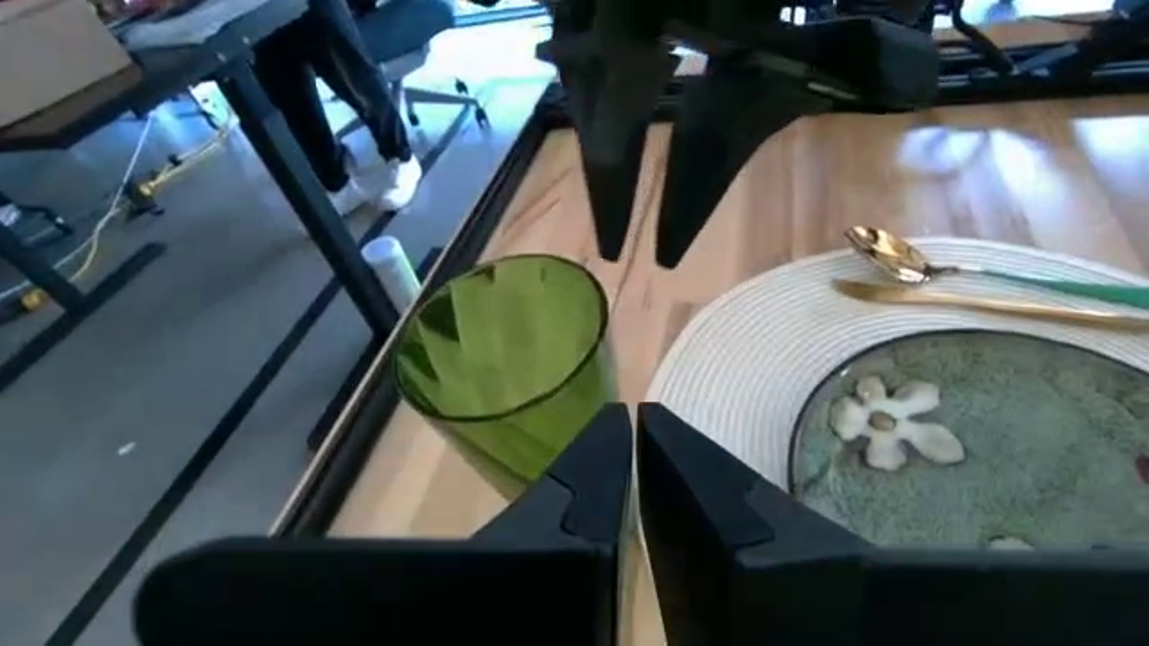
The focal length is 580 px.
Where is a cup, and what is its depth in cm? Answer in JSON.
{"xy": [505, 366], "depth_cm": 27.0}
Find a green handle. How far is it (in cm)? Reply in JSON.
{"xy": [1122, 295], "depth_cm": 36.5}
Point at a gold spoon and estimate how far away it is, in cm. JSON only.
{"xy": [871, 293], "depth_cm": 41.0}
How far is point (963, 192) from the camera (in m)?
0.47
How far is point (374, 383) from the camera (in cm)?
43.7
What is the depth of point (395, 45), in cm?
238.9
